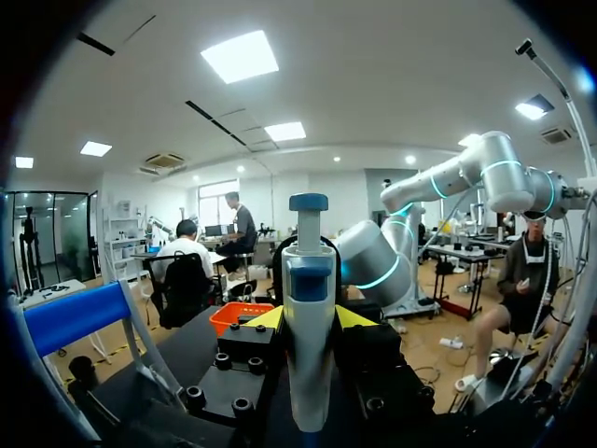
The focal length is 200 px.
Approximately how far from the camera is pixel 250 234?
265.1 centimetres

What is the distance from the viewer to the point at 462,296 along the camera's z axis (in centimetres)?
211.7

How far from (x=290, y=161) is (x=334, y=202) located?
1.654m

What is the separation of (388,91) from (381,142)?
1.796 m

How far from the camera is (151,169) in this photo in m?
3.340

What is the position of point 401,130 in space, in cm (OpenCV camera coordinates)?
(163.8, -180.6, 284.3)

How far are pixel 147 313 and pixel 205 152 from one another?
3085 mm

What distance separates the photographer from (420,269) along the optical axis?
3.791 metres

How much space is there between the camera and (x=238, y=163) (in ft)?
13.455

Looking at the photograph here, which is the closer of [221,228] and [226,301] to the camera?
[226,301]

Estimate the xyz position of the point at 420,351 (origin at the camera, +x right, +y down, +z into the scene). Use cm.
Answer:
(96.0, 100.7, 127.2)

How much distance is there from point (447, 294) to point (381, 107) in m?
2.832

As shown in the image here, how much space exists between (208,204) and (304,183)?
3.118 meters

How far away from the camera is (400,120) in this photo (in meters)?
2.517

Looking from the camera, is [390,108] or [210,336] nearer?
[210,336]

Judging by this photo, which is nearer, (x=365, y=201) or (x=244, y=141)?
(x=244, y=141)

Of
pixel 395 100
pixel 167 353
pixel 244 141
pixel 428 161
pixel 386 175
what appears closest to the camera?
pixel 167 353

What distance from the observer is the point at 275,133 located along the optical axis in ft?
9.634

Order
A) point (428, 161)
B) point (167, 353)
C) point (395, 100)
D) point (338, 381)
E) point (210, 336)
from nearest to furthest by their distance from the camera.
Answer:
1. point (338, 381)
2. point (167, 353)
3. point (210, 336)
4. point (395, 100)
5. point (428, 161)

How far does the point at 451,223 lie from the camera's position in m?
3.330

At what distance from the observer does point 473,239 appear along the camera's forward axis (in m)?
2.737

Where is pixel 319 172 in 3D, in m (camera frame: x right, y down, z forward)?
(0.320, -1.677, 5.239)

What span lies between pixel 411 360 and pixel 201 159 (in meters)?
4.796
